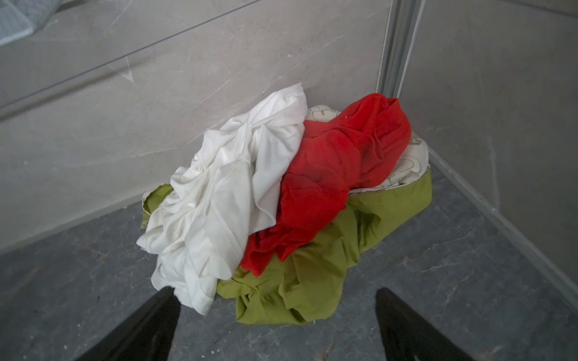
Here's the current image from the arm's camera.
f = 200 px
How big is the gap between the gripper tips and the white cloth @ column 219, row 206 (cm)? Reply in plain English. -> It measures 12 centimeters.
